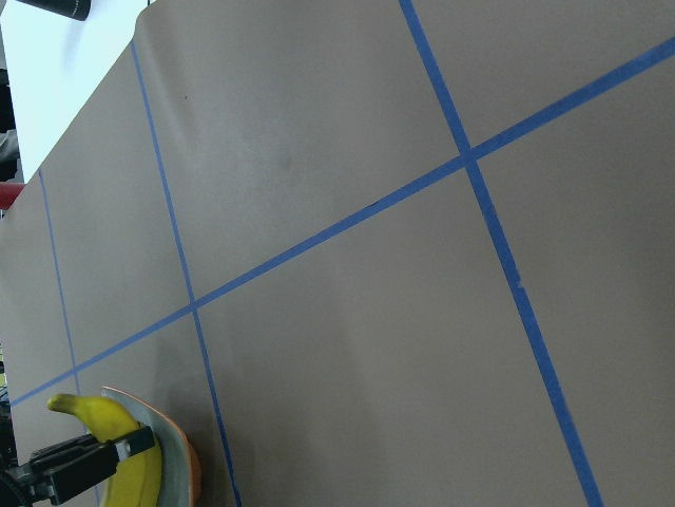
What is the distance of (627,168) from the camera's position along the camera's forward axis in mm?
306

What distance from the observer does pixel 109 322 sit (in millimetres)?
778

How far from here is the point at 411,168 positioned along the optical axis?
0.406 meters

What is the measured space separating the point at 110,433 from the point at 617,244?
0.547m

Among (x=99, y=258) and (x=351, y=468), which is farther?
(x=99, y=258)

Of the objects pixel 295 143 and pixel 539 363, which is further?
pixel 295 143

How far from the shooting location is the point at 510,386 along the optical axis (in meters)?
0.358

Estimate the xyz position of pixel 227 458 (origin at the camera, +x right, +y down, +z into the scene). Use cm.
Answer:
(-13.3, 24.9, 58.4)

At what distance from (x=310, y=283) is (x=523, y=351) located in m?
0.215

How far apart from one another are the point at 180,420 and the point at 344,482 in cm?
28.2

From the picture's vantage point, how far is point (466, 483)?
383 mm

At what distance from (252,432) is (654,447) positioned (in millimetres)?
396

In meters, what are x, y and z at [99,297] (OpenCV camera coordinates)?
(-0.390, 0.075, 0.797)

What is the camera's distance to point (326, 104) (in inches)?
18.29

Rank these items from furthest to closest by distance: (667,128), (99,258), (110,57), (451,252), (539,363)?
(110,57)
(99,258)
(451,252)
(539,363)
(667,128)

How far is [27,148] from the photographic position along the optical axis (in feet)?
4.173

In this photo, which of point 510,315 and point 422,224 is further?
point 422,224

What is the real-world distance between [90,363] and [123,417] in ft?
1.020

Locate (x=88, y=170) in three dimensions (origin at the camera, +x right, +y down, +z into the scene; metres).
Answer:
(-0.414, -0.135, 0.806)

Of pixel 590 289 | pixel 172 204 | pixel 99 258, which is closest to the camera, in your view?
pixel 590 289

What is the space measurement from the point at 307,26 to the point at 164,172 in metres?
0.294

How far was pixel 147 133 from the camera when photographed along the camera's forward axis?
0.679 metres

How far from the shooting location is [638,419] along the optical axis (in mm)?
305
